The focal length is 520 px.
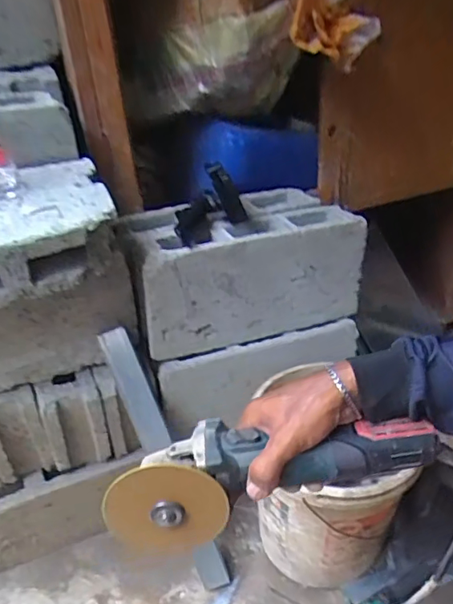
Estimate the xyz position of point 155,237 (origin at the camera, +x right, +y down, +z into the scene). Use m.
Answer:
(-0.115, -0.101, 0.881)

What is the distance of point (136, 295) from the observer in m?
0.89

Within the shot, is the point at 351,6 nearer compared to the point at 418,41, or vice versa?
the point at 351,6

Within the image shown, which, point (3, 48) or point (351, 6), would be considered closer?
point (3, 48)

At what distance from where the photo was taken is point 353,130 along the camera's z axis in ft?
3.63

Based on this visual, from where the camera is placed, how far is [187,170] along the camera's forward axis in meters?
1.29

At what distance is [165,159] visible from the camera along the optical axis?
119.9cm

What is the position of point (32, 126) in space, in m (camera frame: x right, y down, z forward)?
(-0.276, -0.246, 0.801)

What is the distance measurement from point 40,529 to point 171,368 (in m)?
0.41

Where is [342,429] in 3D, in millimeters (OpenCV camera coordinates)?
(103, 114, 448)

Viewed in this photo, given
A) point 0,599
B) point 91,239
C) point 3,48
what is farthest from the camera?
point 0,599

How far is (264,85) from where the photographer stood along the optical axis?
38.36 inches

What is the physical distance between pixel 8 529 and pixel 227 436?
0.68 metres

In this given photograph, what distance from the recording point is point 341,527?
78.7cm

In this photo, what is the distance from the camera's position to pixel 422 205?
131.6 cm

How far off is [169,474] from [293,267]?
0.56 meters

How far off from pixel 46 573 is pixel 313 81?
109.9cm

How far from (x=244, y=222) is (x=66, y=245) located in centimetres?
32.0

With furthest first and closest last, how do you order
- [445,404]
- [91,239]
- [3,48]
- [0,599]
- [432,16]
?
[432,16]
[0,599]
[3,48]
[91,239]
[445,404]

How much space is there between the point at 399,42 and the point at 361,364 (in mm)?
836

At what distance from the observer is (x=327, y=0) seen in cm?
94.2

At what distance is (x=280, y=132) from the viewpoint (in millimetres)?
1117

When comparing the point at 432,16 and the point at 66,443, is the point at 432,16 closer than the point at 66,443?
No
